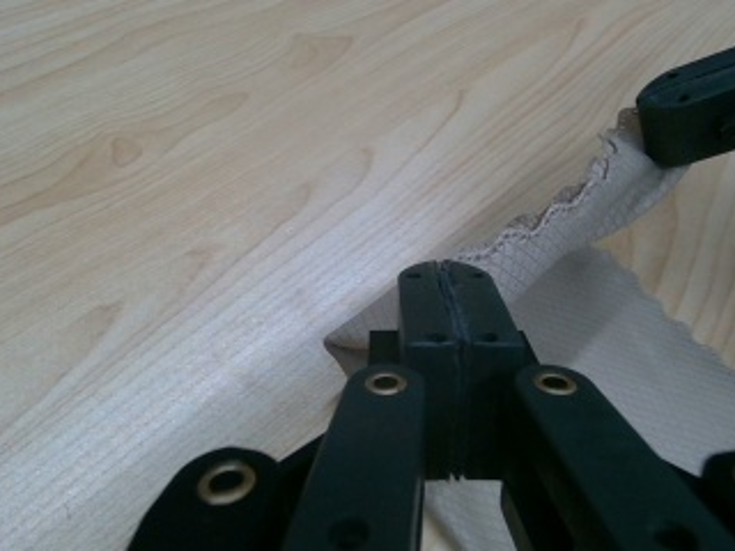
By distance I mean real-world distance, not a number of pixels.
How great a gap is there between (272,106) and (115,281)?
0.102 metres

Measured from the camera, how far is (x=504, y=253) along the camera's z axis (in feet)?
0.423

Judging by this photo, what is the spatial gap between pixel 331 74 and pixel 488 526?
0.665 feet

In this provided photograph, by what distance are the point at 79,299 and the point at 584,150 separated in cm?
22.2

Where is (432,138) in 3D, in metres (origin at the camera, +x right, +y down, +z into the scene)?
(0.030, -0.062, 0.227)

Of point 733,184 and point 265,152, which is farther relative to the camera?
point 733,184

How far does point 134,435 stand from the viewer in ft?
0.495

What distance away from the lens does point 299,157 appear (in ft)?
0.696

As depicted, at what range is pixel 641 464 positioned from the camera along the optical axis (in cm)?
5.3

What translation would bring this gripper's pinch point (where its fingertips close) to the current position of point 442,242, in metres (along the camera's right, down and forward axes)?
(0.015, -0.021, 0.086)

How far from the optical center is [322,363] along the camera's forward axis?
168 mm

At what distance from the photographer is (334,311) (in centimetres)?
17.9

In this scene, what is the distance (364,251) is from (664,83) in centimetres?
11.2

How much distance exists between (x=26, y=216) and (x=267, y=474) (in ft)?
0.565

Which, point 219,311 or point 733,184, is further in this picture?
point 733,184

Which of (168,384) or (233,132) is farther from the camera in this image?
(233,132)

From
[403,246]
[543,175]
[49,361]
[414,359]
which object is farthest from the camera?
[543,175]

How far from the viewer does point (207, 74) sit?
0.756 ft

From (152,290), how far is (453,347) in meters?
0.129

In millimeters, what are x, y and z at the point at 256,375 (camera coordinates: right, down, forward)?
(-36, 33, 164)

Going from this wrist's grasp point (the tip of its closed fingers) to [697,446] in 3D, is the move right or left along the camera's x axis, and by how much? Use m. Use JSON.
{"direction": "right", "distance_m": 0.098}

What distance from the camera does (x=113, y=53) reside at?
0.753ft

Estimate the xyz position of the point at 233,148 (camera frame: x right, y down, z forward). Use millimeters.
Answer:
(-56, -53, 210)

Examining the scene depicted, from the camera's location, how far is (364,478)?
0.055 metres

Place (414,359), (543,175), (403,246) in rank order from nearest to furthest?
(414,359) → (403,246) → (543,175)

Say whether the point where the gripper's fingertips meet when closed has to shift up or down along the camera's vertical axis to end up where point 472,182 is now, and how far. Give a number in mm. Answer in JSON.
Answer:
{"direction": "up", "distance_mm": 48}

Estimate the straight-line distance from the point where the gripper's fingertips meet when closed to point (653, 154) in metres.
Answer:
0.084
